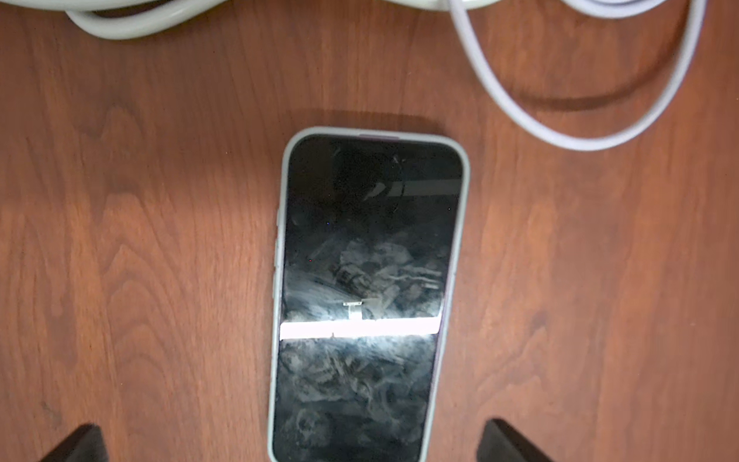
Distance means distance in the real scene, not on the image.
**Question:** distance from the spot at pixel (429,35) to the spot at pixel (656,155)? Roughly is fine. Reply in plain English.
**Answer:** The straight-line distance between the spot at pixel (429,35) and the spot at pixel (656,155) is 0.11 metres.

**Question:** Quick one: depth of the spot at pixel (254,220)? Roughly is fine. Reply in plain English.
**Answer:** The depth of the spot at pixel (254,220) is 0.16 metres.

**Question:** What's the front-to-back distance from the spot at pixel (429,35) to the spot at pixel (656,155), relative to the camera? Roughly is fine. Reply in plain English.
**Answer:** From the viewpoint, the spot at pixel (656,155) is farther than the spot at pixel (429,35) by approximately 0.03 metres.

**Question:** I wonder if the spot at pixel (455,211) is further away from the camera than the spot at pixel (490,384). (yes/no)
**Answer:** No.

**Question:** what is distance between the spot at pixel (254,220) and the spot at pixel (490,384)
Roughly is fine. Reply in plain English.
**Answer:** Measured in 3D, the distance from the spot at pixel (254,220) to the spot at pixel (490,384) is 0.13 metres.

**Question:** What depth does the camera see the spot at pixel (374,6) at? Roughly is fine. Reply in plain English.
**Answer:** The camera sees the spot at pixel (374,6) at a depth of 0.15 metres.

